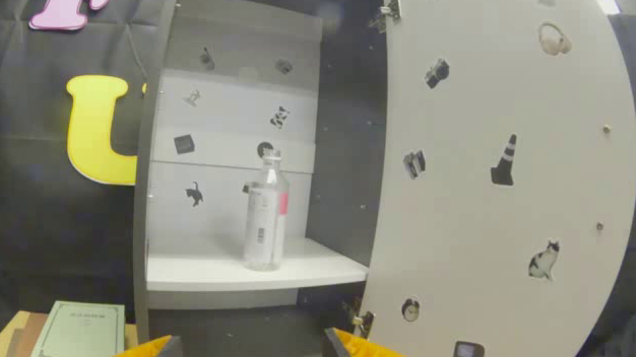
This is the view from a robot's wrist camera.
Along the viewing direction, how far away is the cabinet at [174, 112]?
618 mm

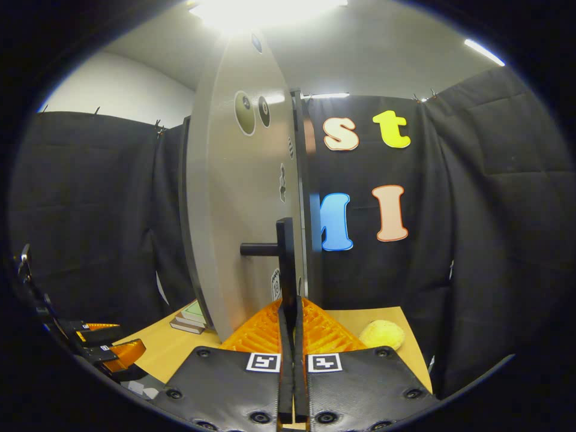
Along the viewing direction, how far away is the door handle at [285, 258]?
115 mm

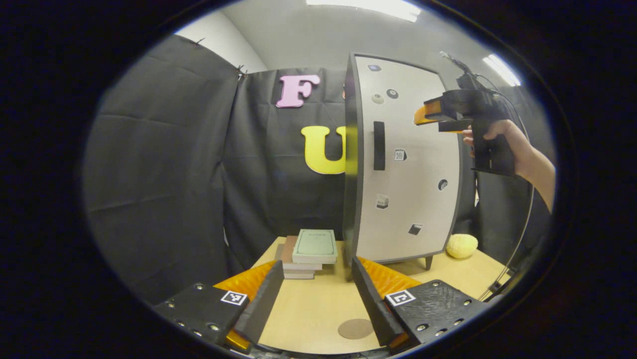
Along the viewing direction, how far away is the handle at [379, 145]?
397 mm

